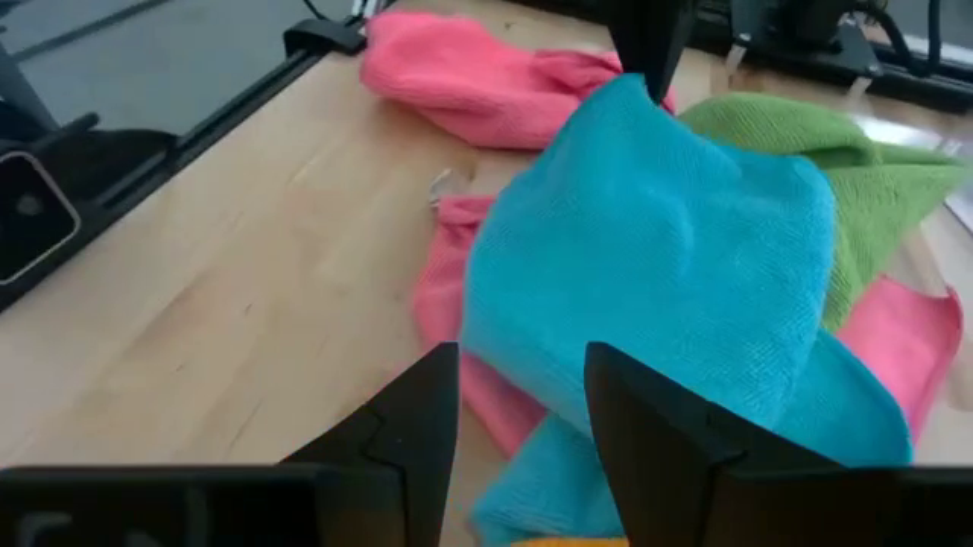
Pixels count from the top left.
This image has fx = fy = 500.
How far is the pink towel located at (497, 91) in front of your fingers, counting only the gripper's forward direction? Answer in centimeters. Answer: Roughly 23.7 cm.
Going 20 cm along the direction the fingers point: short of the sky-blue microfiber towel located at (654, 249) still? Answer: No.
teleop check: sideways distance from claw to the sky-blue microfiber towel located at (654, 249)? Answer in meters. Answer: 0.054 m right.
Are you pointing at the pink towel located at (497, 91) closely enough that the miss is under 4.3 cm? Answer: No.
